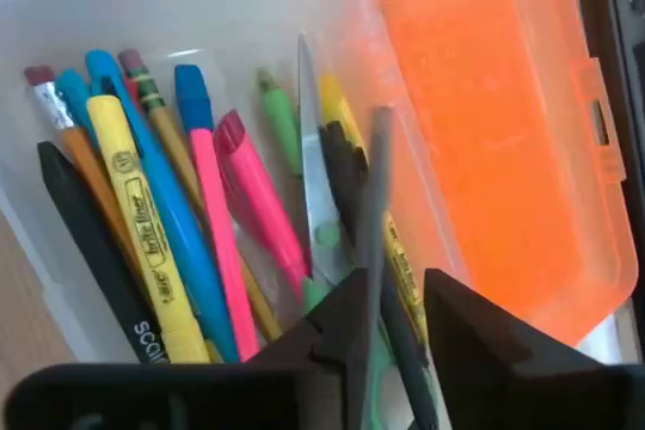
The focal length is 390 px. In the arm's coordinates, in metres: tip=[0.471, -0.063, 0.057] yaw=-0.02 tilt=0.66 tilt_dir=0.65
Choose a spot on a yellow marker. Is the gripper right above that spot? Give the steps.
Yellow marker: pixel (180, 329)
Going straight down, the gripper lands at: (321, 269)
Error right in the image ≈ -0.051 m
Error up in the image ≈ -0.016 m
Image right, in the arm's axes = (cos(yaw), sin(yaw)) = (cos(-0.02), sin(-0.02)) = (1.000, -0.020)
Image up, in the arm's axes = (-sin(yaw), cos(yaw)) = (0.020, 1.000)
Move = error right × image right + error up × image up = -0.051 × (1.000, -0.020) + (-0.016) × (0.020, 1.000) = (-0.051, -0.015) m
Target = tip + move = (0.471, -0.063) + (-0.051, -0.015) = (0.420, -0.078) m
Length of the move = √((-0.051)² + (-0.015)²) = 0.053 m
Lined up (within 0.02 m)? 0.053 ≥ 0.02, so no
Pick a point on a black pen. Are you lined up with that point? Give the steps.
Black pen: pixel (71, 196)
Going straight down, the gripper lands at: (321, 269)
Error right in the image ≈ -0.081 m
Error up in the image ≈ 0.024 m
Image right, in the arm's axes = (cos(yaw), sin(yaw)) = (cos(-0.02), sin(-0.02)) = (1.000, -0.020)
Image up, in the arm's axes = (-sin(yaw), cos(yaw)) = (0.020, 1.000)
Move = error right × image right + error up × image up = -0.081 × (1.000, -0.020) + 0.024 × (0.020, 1.000) = (-0.081, 0.026) m
Target = tip + move = (0.471, -0.063) + (-0.081, 0.026) = (0.390, -0.037) m
Length of the move = √((-0.081)² + 0.026²) = 0.085 m
Lined up (within 0.02 m)? 0.085 ≥ 0.02, so no
